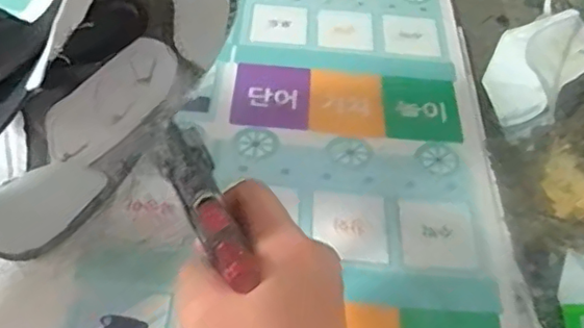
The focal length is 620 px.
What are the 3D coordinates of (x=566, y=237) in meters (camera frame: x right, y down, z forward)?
(0.221, 0.060, 0.499)

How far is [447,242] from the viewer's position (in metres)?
0.497

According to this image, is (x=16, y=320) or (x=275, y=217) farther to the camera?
(x=16, y=320)

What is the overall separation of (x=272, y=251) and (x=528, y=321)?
0.255 meters

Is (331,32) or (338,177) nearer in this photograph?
(338,177)

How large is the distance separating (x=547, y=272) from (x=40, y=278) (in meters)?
0.380

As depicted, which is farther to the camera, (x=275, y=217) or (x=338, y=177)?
(x=338, y=177)

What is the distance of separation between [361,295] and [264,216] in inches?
6.76

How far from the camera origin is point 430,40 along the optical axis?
67.4 centimetres

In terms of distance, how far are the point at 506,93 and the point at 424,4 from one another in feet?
0.552

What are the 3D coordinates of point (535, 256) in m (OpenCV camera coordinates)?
(0.193, 0.074, 0.492)

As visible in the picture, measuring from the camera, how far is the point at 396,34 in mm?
676

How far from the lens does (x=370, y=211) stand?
0.512 m

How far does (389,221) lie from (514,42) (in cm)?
25.2

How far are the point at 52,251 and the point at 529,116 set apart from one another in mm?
430

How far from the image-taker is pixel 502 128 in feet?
1.935

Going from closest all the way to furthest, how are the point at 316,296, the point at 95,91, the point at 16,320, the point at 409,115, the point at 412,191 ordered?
1. the point at 316,296
2. the point at 16,320
3. the point at 95,91
4. the point at 412,191
5. the point at 409,115

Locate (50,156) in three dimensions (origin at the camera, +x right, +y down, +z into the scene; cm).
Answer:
(-19.4, -0.6, 50.1)

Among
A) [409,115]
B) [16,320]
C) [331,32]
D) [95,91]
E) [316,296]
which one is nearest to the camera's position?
[316,296]

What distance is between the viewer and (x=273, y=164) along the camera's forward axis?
0.538m

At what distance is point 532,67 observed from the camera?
591mm

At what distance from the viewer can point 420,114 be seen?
59.7cm

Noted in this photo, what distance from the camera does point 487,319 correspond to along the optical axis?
0.452 m
